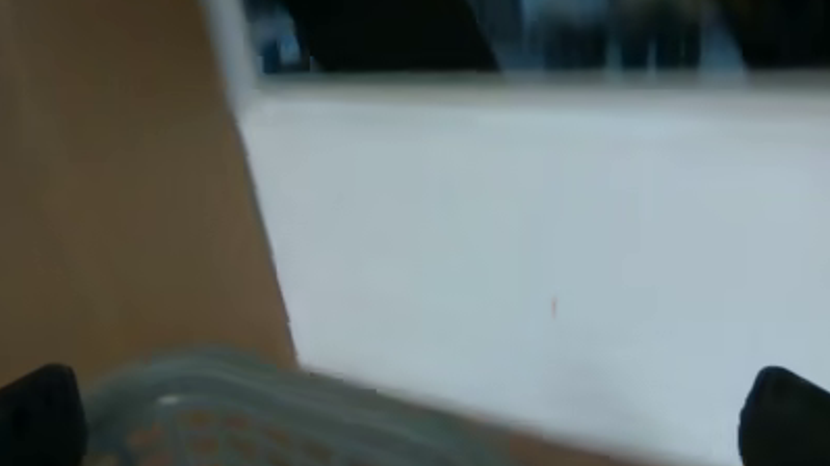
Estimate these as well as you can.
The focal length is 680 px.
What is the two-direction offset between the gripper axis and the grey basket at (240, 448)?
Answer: left 12.2 centimetres and down 31.0 centimetres
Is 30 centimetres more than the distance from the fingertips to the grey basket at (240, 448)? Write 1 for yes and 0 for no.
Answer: 0
